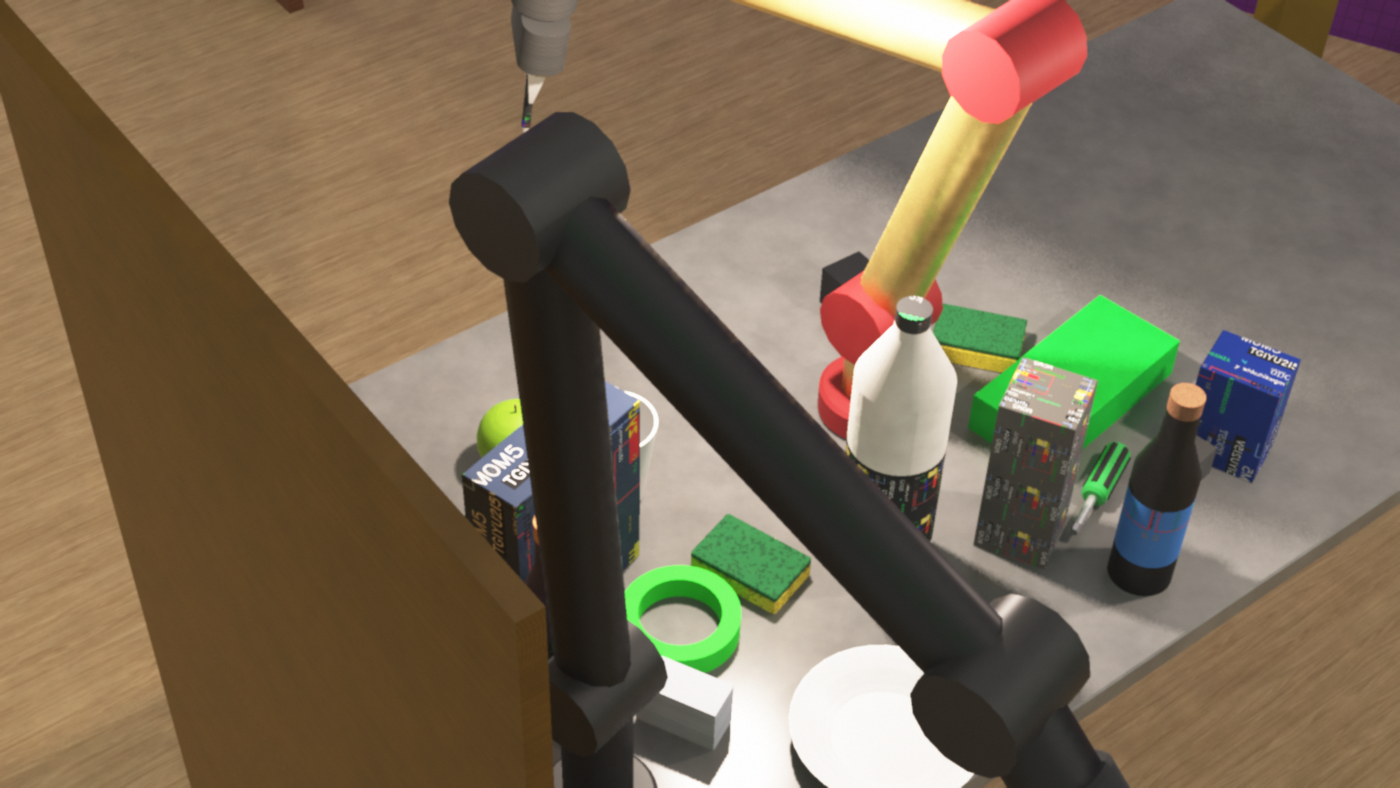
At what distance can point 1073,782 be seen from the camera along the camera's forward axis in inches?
45.57

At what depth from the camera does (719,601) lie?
5.790ft

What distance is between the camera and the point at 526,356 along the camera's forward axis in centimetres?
125.4

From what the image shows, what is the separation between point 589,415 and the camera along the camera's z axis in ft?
4.23

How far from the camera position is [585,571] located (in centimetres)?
137.7

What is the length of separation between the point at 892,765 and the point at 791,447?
591 millimetres

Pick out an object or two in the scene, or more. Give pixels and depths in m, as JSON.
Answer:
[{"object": "sponge", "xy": [980, 337], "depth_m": 2.017}, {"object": "screwdriver", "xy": [1102, 480], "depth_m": 1.880}]

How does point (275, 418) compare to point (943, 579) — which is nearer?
point (943, 579)

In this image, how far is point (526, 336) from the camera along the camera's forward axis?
1241 mm

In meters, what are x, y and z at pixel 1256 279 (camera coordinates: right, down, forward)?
(0.607, -0.125, 2.137)

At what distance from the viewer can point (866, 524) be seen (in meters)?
1.16

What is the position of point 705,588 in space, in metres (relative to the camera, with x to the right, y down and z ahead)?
(0.005, 0.177, 1.778)

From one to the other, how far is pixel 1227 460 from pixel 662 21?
244.8 centimetres

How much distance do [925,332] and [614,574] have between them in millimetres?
383

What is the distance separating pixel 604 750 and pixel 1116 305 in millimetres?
810

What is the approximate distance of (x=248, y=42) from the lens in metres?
4.04

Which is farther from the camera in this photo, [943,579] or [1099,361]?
[1099,361]

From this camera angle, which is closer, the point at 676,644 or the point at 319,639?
the point at 319,639
